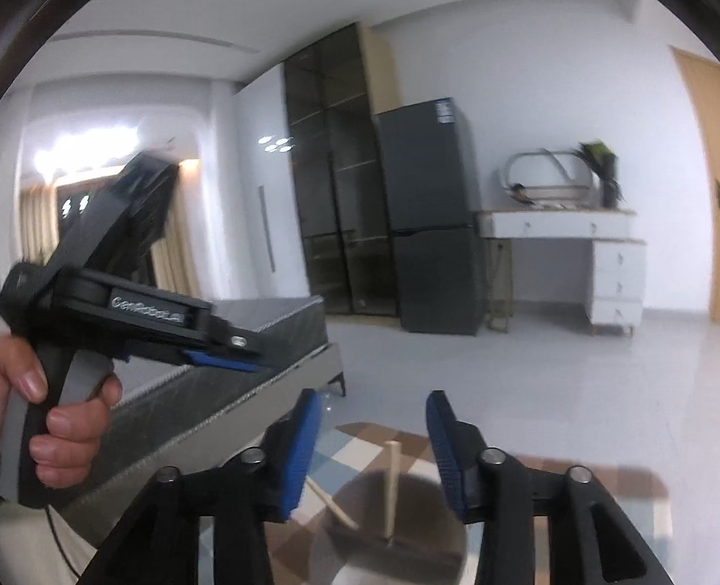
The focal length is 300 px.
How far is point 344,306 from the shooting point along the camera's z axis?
7.372ft

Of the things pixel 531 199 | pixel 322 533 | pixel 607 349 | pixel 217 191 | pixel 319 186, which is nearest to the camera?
pixel 322 533

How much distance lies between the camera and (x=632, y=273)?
1.114 meters

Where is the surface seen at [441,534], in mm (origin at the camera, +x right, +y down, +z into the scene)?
(52, 159, 147)

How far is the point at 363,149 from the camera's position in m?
1.832

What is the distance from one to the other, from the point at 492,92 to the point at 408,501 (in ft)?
7.681

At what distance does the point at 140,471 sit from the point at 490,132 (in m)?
2.473

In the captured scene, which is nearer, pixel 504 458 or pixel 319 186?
pixel 504 458

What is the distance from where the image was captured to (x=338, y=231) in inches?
82.80

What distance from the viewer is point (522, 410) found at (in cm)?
92.9

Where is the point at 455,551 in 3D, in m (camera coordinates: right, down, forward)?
(0.057, 0.158, 0.127)

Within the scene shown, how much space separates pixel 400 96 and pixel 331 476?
2490mm

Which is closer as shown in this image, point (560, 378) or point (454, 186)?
point (560, 378)

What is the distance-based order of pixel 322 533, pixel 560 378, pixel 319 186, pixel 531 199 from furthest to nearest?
pixel 319 186
pixel 531 199
pixel 560 378
pixel 322 533

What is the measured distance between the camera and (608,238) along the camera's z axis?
3.794 feet

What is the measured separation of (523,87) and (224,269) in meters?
2.881

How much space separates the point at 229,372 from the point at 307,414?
2.683ft

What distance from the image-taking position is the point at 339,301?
2261mm

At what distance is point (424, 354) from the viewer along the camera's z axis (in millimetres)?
1552

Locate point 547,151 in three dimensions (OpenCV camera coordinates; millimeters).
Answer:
(1197, -956, 1535)

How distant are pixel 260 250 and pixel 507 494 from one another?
274.4cm

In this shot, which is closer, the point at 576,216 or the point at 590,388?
the point at 590,388

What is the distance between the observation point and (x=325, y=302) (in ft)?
7.663
